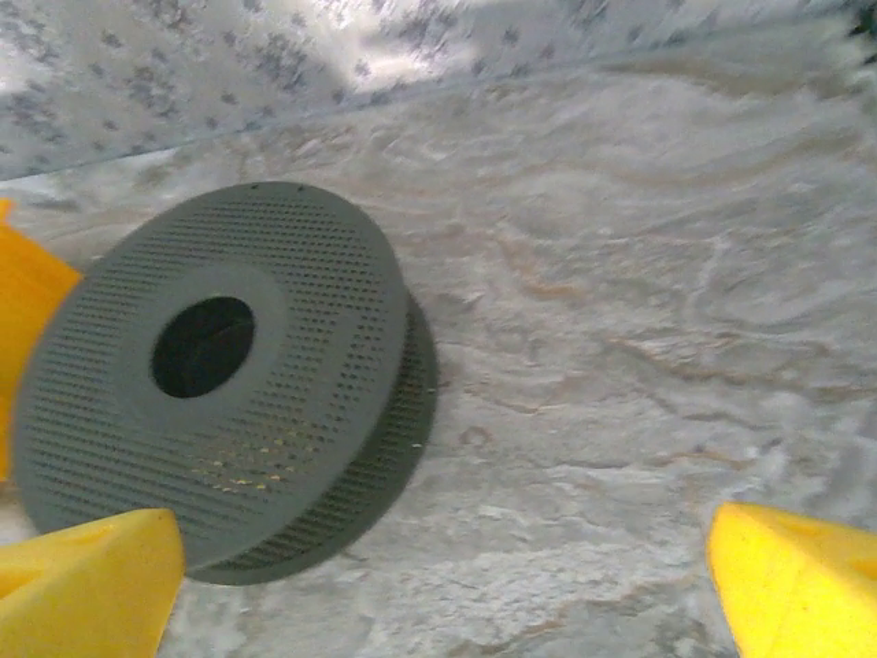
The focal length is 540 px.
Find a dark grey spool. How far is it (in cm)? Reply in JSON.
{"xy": [236, 376], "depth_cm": 23.6}
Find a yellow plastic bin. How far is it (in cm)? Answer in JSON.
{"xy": [37, 280], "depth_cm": 34.4}
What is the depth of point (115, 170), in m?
0.45
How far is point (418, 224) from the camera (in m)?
0.34
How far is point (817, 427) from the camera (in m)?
0.23
